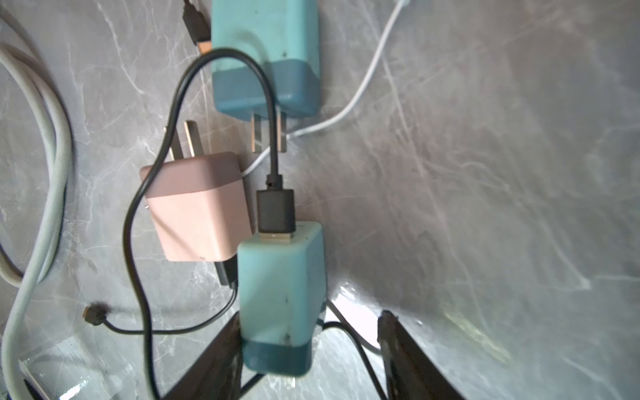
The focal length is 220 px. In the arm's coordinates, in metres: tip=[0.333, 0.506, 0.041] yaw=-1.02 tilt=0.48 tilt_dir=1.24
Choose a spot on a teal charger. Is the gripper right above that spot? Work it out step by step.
Teal charger: at (280, 294)
Where the gripper would land: (314, 323)
Offset right in the picture ≈ -0.006 m
Offset up in the picture ≈ 0.021 m
Picture right, in the arm's axes = (cos(yaw), sin(yaw)) = (cos(-1.02), sin(-1.02)) = (0.523, -0.852)
Picture up, in the arm's axes = (-sin(yaw), cos(yaw)) = (0.852, 0.523)
Move = offset right · picture right + offset up · picture up = -0.006 · (0.523, -0.852) + 0.021 · (0.852, 0.523) = (0.015, 0.016) m
Target = tip + move = (0.333, 0.506) + (0.015, 0.016) = (0.348, 0.522) m
Length of the move = √(0.015² + 0.016²) = 0.022 m
Lined up (within 0.02 m)? 0.022 ≥ 0.02, so no
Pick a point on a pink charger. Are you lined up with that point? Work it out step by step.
Pink charger: at (197, 211)
Where the gripper would land: (314, 323)
Offset right in the picture ≈ -0.050 m
Offset up in the picture ≈ 0.044 m
Picture right, in the arm's axes = (cos(yaw), sin(yaw)) = (cos(-1.02), sin(-1.02)) = (0.523, -0.852)
Picture up, in the arm's axes = (-sin(yaw), cos(yaw)) = (0.852, 0.523)
Move = offset right · picture right + offset up · picture up = -0.050 · (0.523, -0.852) + 0.044 · (0.852, 0.523) = (0.011, 0.066) m
Target = tip + move = (0.333, 0.506) + (0.011, 0.066) = (0.344, 0.572) m
Length of the move = √(0.011² + 0.066²) = 0.067 m
Lined up (within 0.02 m)? 0.067 ≥ 0.02, so no
